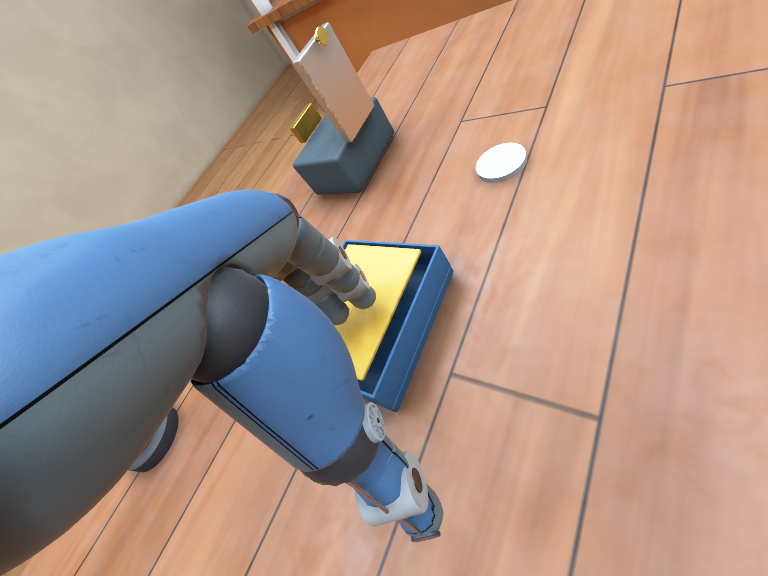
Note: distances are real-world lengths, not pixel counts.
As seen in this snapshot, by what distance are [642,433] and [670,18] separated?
1.649 ft

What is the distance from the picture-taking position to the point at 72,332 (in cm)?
6.8

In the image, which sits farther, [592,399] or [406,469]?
[592,399]

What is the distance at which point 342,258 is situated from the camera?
254mm

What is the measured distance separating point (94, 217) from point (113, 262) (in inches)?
139.92

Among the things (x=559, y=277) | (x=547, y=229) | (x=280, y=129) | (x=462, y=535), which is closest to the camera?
(x=462, y=535)

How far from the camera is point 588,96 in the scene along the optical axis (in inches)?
16.99

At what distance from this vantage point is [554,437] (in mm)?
264

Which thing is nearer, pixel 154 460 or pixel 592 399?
pixel 592 399

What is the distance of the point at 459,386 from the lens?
0.318 m

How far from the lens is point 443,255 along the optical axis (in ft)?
1.188

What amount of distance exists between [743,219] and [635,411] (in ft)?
0.590

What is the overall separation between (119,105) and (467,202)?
354.0cm

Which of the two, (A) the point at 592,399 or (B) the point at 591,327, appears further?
(B) the point at 591,327

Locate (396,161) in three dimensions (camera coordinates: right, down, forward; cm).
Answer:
(2.0, -19.8, 55.6)

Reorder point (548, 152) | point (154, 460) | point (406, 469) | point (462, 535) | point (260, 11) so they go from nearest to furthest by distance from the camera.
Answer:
point (406, 469) → point (462, 535) → point (548, 152) → point (154, 460) → point (260, 11)

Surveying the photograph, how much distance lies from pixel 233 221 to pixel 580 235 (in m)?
0.322

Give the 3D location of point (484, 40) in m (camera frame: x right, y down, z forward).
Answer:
(0.177, -0.435, 0.624)

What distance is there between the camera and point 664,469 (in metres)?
0.226

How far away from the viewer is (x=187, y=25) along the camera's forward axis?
3.148 m

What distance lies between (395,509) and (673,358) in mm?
225

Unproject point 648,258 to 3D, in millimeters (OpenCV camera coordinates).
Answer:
(223, -25, 299)

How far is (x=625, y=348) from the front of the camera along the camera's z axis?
0.272 m
